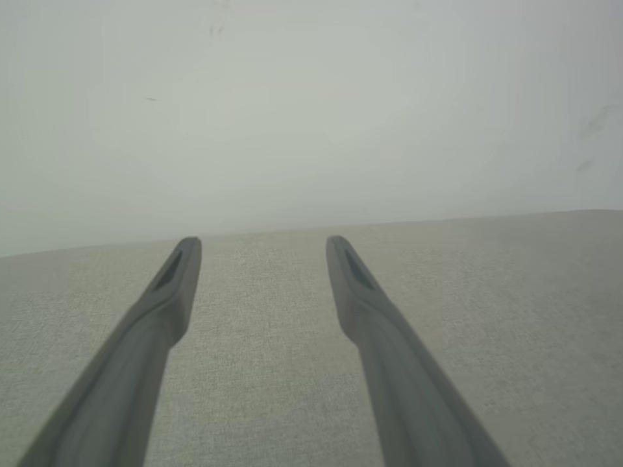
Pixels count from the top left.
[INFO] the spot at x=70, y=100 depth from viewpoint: 420 mm
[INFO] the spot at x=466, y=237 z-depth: 429 mm
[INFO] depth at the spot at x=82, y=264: 348 mm
